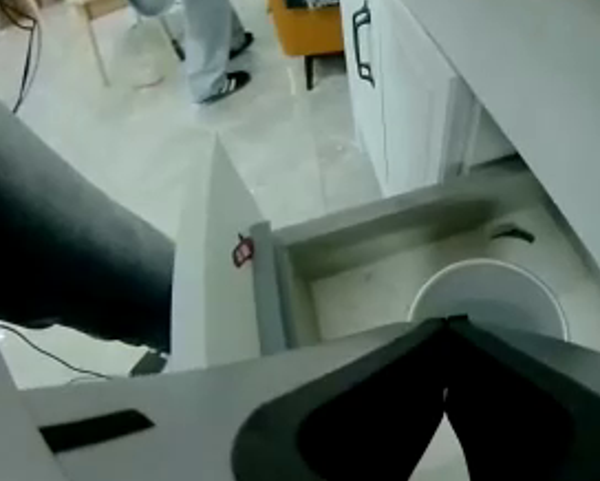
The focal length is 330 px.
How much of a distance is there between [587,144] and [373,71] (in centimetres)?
41.0

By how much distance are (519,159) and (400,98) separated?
15.7 cm

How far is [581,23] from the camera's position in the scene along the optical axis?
2.17 inches

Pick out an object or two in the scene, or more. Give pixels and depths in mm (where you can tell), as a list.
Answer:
- open white drawer (384, 243): 238 mm
- round white tub (486, 301)

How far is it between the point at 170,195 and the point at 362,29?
847 mm

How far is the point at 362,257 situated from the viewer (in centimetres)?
24.7

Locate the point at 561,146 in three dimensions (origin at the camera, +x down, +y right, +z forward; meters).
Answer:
(-0.030, 0.089, 0.086)

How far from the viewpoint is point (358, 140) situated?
95.4 cm

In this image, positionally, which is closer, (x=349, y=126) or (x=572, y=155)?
(x=572, y=155)

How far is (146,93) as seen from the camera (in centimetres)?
141.5

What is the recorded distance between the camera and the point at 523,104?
10.2cm

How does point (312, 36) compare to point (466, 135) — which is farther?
point (312, 36)

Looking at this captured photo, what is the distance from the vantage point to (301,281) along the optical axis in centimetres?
24.1

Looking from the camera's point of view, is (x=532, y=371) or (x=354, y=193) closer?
(x=532, y=371)

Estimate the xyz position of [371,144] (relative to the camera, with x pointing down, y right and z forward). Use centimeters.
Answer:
(-19.9, 14.2, 67.0)

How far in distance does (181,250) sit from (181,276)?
13 millimetres

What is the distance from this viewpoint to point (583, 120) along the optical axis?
0.231 ft

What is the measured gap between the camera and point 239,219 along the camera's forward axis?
0.20 meters
